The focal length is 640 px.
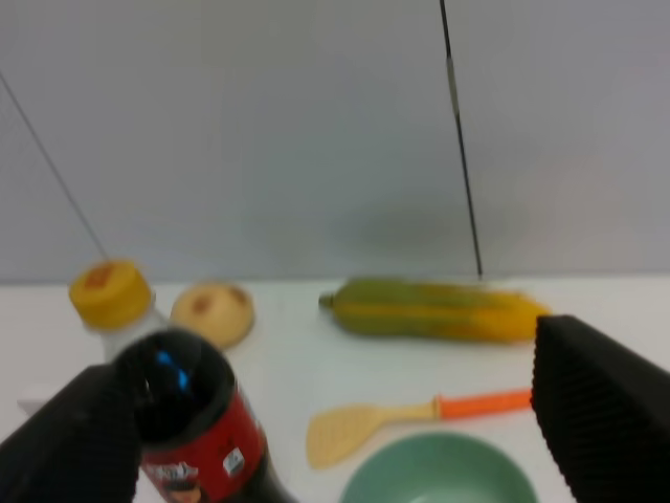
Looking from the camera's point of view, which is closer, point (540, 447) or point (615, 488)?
point (615, 488)

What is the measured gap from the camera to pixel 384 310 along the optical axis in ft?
1.69

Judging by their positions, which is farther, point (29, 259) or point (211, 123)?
point (29, 259)

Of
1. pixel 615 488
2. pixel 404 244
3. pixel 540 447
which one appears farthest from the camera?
pixel 404 244

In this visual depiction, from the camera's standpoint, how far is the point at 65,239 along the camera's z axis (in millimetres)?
671

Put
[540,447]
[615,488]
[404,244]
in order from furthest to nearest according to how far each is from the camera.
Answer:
[404,244]
[540,447]
[615,488]

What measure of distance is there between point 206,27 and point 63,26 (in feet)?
0.39

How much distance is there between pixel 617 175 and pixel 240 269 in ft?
1.17

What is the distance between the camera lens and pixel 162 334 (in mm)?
286

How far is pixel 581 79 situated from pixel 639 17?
51mm

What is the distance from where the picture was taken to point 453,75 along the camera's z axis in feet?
1.47

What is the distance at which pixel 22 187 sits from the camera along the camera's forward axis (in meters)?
0.63

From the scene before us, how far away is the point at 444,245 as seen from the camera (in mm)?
565

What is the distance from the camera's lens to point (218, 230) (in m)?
0.61

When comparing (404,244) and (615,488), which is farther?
(404,244)

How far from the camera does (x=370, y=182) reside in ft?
1.75

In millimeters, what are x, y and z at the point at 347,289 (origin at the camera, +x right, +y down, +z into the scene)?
(9, 32, 543)

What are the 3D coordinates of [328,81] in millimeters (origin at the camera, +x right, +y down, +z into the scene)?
(-6, -126, 472)

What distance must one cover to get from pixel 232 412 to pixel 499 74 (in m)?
0.29

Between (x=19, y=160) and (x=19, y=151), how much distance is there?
1.4 cm

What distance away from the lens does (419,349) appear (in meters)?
0.52

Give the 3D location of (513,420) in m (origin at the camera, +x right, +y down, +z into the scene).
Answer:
(0.123, 0.117, 0.447)

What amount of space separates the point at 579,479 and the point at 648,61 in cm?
38.7
